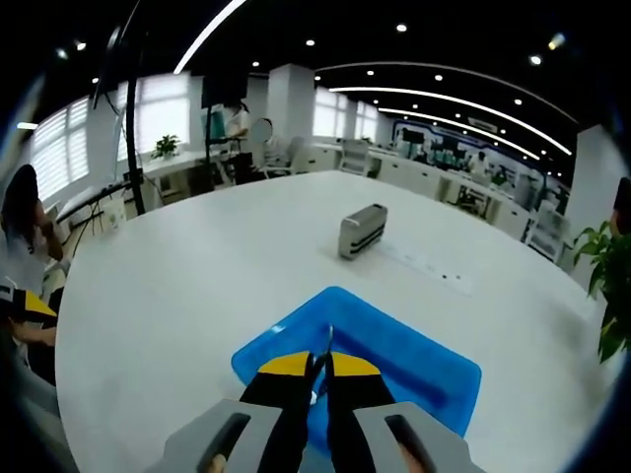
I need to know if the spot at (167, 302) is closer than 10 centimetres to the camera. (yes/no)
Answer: No
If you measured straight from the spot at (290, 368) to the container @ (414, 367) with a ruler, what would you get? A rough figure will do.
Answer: 14 centimetres
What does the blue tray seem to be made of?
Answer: It seems to be made of plastic.
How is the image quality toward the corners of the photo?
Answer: The corners are dark and blurry, with strong wide-angle distortion.
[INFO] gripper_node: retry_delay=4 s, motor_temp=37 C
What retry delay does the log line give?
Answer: 4 s
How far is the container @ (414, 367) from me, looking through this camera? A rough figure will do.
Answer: 16 centimetres
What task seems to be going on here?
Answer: Picking up or placing a small item at the tray
